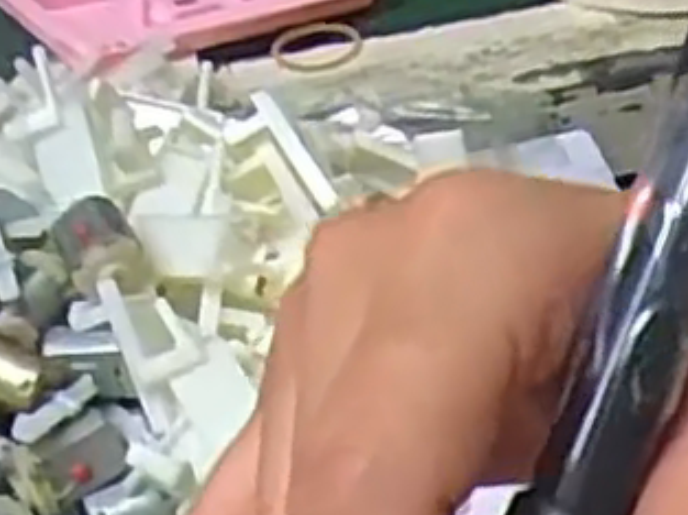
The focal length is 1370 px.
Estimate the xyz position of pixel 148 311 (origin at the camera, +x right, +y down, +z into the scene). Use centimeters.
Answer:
(-5.0, 1.4, 35.4)

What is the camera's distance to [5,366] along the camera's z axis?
341mm

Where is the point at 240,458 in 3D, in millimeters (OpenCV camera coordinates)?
(-17, 33, 227)

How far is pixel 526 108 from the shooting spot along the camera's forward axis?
1.474ft

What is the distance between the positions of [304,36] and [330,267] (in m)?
0.296

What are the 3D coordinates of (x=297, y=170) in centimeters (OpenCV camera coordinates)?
(-1.3, -2.4, 38.7)

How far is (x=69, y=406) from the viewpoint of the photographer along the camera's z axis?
339 millimetres

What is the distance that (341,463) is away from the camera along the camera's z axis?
0.537ft

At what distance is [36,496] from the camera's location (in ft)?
1.094

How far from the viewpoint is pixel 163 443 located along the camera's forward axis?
0.345m

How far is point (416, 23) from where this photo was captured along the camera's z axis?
48.6 cm

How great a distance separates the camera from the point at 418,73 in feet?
1.504

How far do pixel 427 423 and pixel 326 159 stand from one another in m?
0.250

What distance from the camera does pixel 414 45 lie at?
47.3cm

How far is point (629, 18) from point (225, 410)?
0.212 metres
